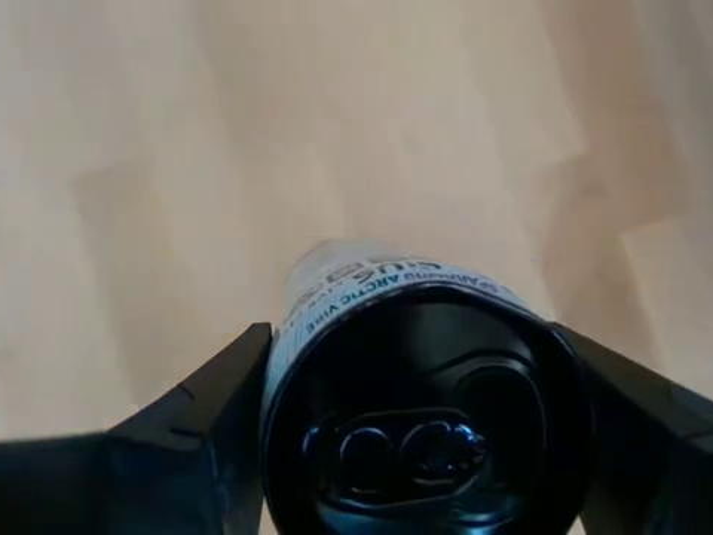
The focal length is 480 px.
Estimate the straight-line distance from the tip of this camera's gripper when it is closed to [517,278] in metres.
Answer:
0.17

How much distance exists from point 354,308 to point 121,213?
0.769 feet

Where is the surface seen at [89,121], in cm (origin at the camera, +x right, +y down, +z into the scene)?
(-15.0, -8.2, 27.2)

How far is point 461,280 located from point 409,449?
3.0 cm

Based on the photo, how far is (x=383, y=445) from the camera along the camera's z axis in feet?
0.26

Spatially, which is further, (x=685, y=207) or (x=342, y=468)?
(x=685, y=207)

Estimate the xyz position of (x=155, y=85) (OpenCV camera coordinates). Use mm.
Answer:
(-113, -102, 272)

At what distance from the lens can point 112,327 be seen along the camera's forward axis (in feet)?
0.88

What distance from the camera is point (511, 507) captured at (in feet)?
0.27

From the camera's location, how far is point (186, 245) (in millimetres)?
269

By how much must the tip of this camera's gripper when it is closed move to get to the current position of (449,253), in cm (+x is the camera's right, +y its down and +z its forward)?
(3.9, -2.6, 15.7)

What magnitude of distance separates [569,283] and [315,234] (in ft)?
0.47

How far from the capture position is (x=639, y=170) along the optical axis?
266 mm

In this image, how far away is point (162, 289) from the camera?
0.27 metres

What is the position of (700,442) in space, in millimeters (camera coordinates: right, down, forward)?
(43, 22, 59)

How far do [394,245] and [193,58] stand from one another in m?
0.15

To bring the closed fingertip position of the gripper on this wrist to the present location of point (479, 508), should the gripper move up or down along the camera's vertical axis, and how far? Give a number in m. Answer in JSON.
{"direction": "down", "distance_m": 0.022}

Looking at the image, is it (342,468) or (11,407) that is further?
(11,407)

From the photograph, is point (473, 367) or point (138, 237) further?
point (138, 237)

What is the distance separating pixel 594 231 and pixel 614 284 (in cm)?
3.1

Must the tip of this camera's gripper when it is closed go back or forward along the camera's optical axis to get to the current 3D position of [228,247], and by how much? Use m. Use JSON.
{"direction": "forward", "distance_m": 0.160}

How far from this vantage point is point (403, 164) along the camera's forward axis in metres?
0.27

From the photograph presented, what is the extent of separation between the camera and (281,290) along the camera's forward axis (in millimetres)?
267

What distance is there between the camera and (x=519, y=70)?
10.60 inches

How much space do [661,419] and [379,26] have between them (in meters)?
0.26
